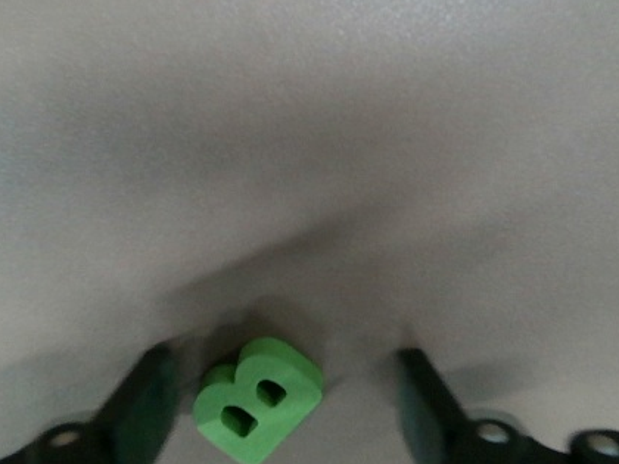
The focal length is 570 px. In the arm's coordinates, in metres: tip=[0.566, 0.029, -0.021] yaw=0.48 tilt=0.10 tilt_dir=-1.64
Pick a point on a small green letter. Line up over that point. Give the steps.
Small green letter: pixel (254, 402)
Where the gripper would land: (286, 368)
Offset right in the picture ~ -0.006 m
Offset up in the picture ~ 0.001 m
Picture right, in the arm's axes = (cos(yaw), sin(yaw)) = (cos(0.48), sin(0.48)) = (0.887, 0.462)
Picture up, in the arm's axes = (-sin(yaw), cos(yaw)) = (-0.462, 0.887)
Move = offset right * picture right + offset up * picture up = -0.006 * (0.887, 0.462) + 0.001 * (-0.462, 0.887) = (-0.006, -0.002) m
Target = tip + move = (0.566, 0.029) + (-0.006, -0.002) = (0.560, 0.027) m
Distance to move = sqrt((-0.006)**2 + (-0.002)**2) = 0.006 m
Already lined up (within 0.02 m)? 0.006 < 0.02, so yes
